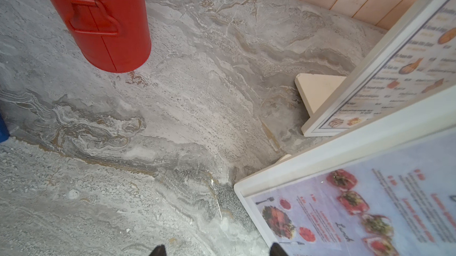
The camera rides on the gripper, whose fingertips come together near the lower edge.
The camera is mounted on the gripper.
Operator: How much higher or lower than the tool line is the menu sheet at (422, 75), as seen by the wrist camera? Roughly is fine. Don't use digits.
Robot: seven centimetres up
Operator: Along the line the hand is pointing, how far ahead of the fingertips does the Dim Sum Inn menu at (373, 224) lie? Roughly is fine. Don't use digits.
Robot: three centimetres
Operator: Need depth of the menu sheet at (422, 75) from the camera. Roughly is fine. Don't use digits.
Robot: twenty-one centimetres
Operator: Which way must you shift to be aligned with the menu sheet at (422, 75): left or right?
Robot: right
Operator: left or right to line up w/ the Dim Sum Inn menu at (373, 224)?
Robot: right
